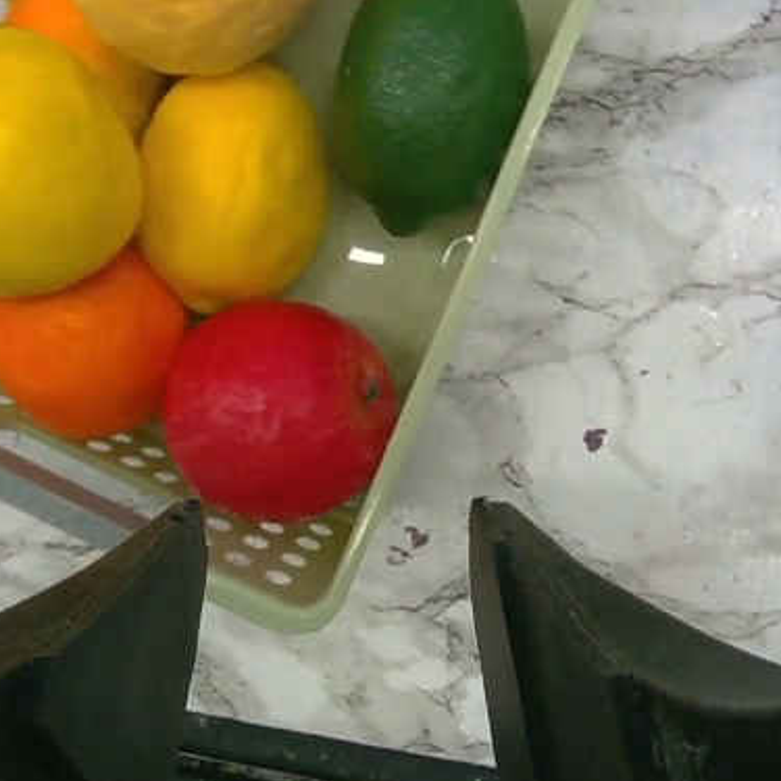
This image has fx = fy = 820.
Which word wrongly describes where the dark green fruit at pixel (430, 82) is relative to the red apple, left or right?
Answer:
Left
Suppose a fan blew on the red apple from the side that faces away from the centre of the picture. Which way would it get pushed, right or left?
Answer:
Right
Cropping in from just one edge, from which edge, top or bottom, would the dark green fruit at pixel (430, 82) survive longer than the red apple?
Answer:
Bottom
